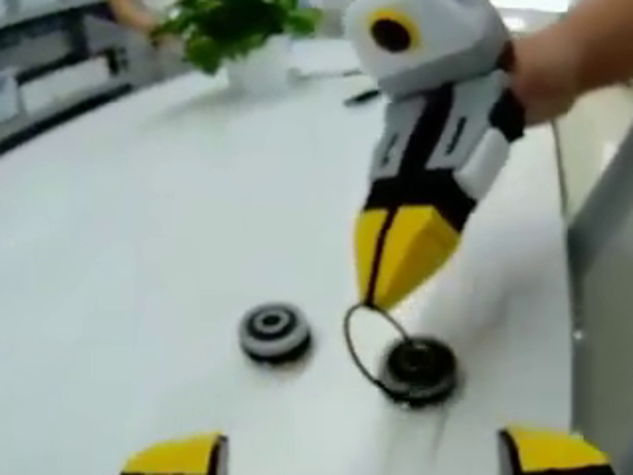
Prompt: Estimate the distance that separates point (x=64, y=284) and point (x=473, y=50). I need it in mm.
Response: approximately 371 millimetres

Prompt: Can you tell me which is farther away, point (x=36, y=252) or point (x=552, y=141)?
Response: point (x=552, y=141)

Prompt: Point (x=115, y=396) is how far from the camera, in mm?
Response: approximately 226 millimetres

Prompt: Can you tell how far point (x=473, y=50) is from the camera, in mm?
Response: approximately 184 millimetres

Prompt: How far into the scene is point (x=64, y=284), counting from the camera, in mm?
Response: approximately 337 millimetres

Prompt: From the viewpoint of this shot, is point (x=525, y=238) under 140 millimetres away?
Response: no

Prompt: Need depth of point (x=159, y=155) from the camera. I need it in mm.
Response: approximately 609 millimetres

